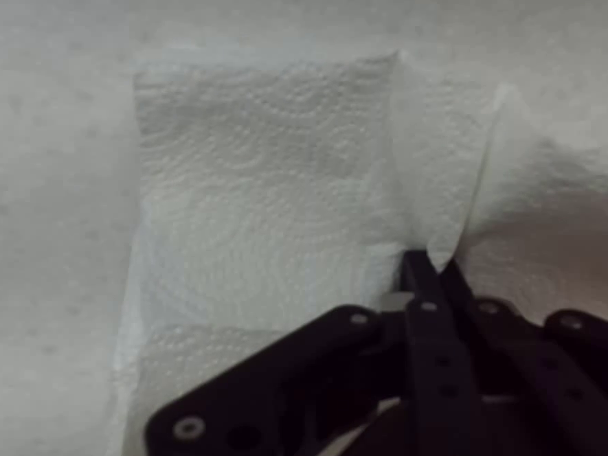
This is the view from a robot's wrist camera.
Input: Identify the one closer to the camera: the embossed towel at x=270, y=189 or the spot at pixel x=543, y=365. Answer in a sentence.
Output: The spot at pixel x=543, y=365 is the nearer one.
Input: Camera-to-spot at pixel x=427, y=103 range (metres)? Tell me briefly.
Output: Somewhere near 0.144 m.
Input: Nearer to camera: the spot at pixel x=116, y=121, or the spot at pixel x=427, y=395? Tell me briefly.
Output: The spot at pixel x=427, y=395, by the look of it.
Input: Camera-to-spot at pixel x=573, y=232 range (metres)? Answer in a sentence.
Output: It's about 0.146 m away.
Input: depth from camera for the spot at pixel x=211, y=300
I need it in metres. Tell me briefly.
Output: Looks like 0.167 m.
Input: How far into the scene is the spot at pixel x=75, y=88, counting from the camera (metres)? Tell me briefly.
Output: Somewhere near 0.158 m.
